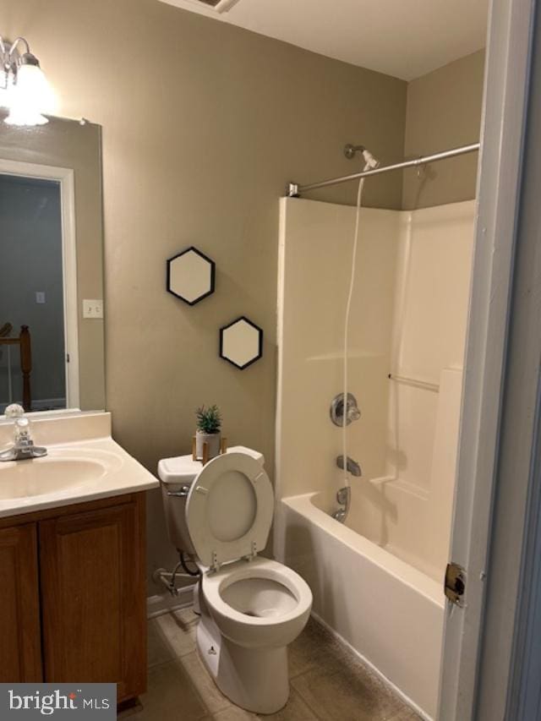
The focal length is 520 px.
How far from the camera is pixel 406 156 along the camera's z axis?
276cm

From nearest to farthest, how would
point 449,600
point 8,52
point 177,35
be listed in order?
point 449,600
point 8,52
point 177,35

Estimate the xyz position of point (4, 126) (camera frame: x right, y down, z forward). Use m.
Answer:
(-0.92, -0.81, 1.78)

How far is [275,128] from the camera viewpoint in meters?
2.34

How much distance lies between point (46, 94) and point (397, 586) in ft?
7.09

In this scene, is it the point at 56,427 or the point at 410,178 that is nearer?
the point at 56,427

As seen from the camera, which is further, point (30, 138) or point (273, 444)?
point (273, 444)

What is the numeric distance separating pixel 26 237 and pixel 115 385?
645 mm

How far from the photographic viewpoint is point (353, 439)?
2734 millimetres

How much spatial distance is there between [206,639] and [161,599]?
35cm

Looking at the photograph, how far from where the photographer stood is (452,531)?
2.55 ft

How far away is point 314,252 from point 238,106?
718 mm

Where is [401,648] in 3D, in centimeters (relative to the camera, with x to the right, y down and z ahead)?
(47, 104, 187)

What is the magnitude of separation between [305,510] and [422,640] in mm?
767

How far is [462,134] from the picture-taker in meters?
2.46

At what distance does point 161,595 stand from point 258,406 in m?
0.94

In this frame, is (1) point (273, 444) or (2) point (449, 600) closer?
(2) point (449, 600)

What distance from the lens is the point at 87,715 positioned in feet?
5.20

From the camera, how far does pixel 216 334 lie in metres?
2.32

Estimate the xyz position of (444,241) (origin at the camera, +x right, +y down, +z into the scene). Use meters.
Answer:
(0.84, -0.58, 2.52)

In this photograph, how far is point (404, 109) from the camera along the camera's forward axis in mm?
2725

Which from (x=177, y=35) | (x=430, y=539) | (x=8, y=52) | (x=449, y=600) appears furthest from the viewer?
(x=430, y=539)

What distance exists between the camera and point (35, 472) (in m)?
1.79
